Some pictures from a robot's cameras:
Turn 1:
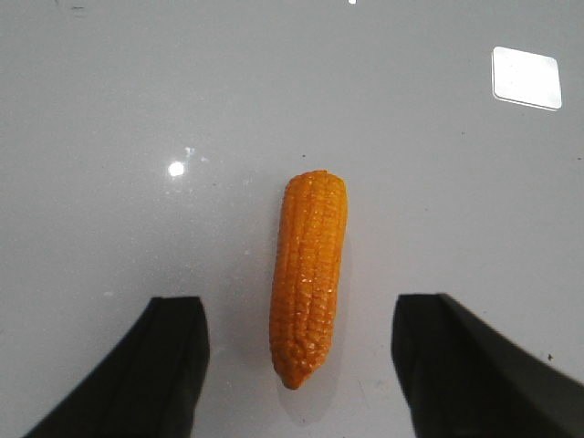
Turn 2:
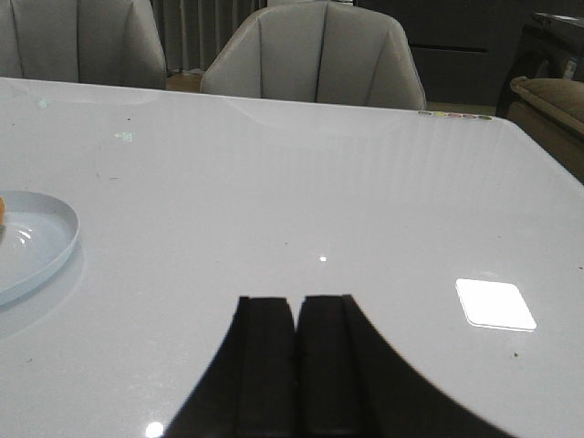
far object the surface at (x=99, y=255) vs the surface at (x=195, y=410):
The surface at (x=99, y=255).
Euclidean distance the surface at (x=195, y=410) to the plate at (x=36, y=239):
42.0 centimeters.
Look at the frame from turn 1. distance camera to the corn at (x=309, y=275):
26.1 centimeters.
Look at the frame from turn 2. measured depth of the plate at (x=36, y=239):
42.5 centimeters.
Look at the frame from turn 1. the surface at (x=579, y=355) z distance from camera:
29.5 centimeters.
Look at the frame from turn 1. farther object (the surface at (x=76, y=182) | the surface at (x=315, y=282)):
The surface at (x=76, y=182).
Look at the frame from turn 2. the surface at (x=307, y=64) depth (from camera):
102.7 centimeters.
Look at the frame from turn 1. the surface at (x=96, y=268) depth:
29.1 centimeters.
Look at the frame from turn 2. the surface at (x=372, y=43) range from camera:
97.3 centimeters.
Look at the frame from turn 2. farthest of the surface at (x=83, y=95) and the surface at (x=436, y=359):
The surface at (x=83, y=95).
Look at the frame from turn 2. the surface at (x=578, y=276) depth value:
42.6 centimeters.
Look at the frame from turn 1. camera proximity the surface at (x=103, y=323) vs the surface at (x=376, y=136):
The surface at (x=103, y=323).
